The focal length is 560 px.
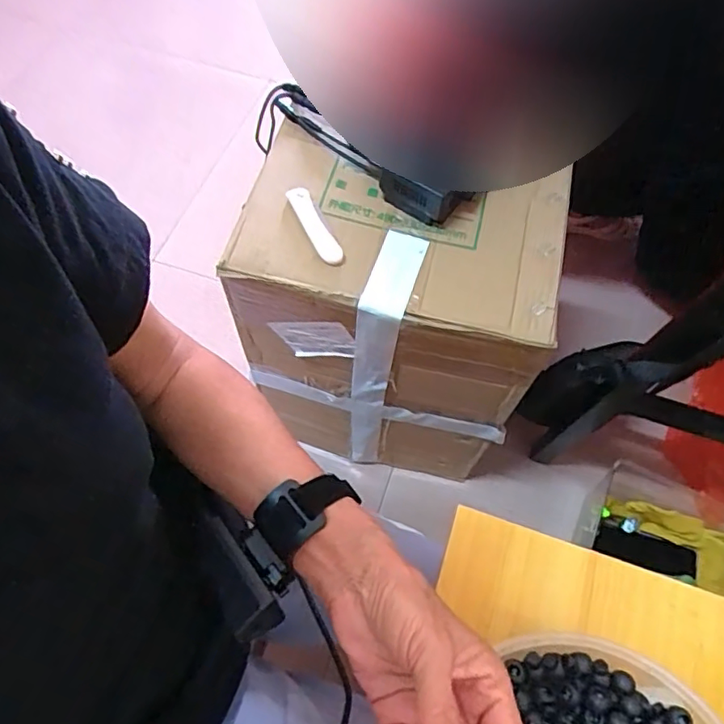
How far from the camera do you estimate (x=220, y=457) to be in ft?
1.149

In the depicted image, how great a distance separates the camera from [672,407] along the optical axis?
0.688 metres

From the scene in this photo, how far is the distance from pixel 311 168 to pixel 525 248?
9.40 inches

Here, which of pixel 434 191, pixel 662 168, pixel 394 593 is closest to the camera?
pixel 394 593

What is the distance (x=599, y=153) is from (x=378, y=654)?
1024mm

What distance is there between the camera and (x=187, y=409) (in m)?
0.355

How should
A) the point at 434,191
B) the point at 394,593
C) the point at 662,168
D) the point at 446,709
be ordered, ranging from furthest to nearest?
the point at 662,168
the point at 434,191
the point at 394,593
the point at 446,709

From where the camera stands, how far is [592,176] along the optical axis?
1.082 metres

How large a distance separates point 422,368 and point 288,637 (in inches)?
11.88

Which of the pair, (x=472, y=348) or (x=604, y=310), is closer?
(x=472, y=348)

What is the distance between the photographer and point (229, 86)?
1.275 m

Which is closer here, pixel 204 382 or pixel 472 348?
pixel 204 382

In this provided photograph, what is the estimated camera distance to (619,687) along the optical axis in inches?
13.99

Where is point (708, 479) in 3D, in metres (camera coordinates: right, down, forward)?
(0.595, 0.202, 0.953)

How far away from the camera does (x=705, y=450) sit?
94.1 cm

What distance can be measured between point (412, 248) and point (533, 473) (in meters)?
0.586

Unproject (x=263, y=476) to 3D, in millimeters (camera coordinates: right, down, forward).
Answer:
(-60, 69, 336)

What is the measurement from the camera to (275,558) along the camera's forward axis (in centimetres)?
32.8

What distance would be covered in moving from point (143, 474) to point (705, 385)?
961 millimetres

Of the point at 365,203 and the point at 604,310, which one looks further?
the point at 604,310

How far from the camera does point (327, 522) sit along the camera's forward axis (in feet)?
1.038

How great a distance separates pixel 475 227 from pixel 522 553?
327 millimetres

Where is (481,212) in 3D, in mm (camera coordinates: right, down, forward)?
(125, -156, 581)
